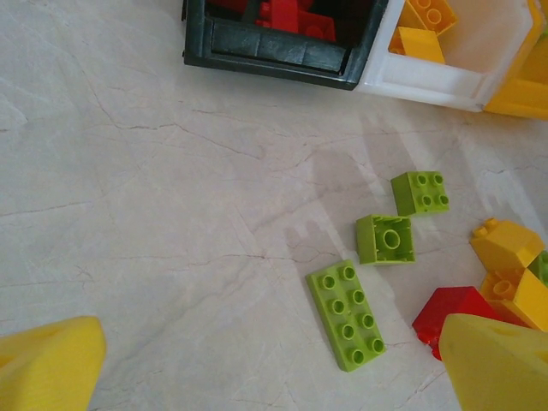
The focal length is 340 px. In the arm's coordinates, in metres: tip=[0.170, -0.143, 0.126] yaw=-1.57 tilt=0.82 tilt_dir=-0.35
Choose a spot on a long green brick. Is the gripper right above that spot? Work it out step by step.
Long green brick: at (347, 314)
Where the gripper would land: (202, 323)
Gap right in the picture ~ 0.088 m
Gap up in the picture ~ 0.004 m
Picture right, in the arm's axes = (cos(yaw), sin(yaw)) = (cos(-1.57), sin(-1.57)) = (0.001, -1.000)
Picture up, in the arm's axes = (-sin(yaw), cos(yaw)) = (1.000, 0.001)
Move = gap right * picture right + gap up * picture up = 0.088 * (0.001, -1.000) + 0.004 * (1.000, 0.001) = (0.004, -0.088) m
Goal = tip + move = (0.170, -0.143) + (0.004, -0.088) = (0.174, -0.231) m
Length of the move = sqrt(0.004**2 + (-0.088)**2) = 0.088 m
Lined up (within 0.02 m)? 0.088 >= 0.02, so no
